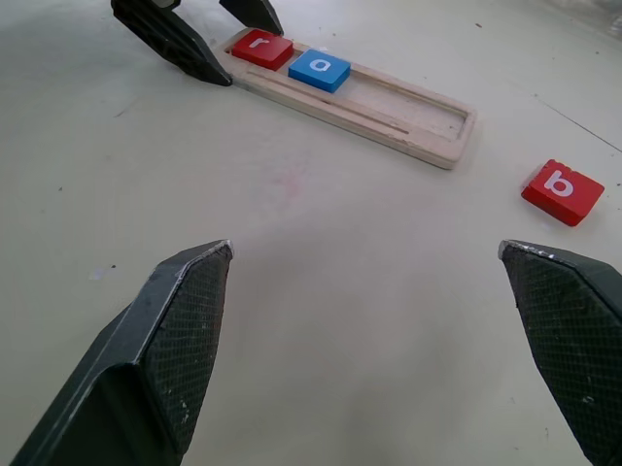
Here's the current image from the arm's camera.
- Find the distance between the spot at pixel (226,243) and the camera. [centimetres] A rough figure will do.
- ~10 cm
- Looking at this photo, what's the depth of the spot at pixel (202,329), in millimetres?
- ~79 mm
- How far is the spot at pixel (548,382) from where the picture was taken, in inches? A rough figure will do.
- ~3 in
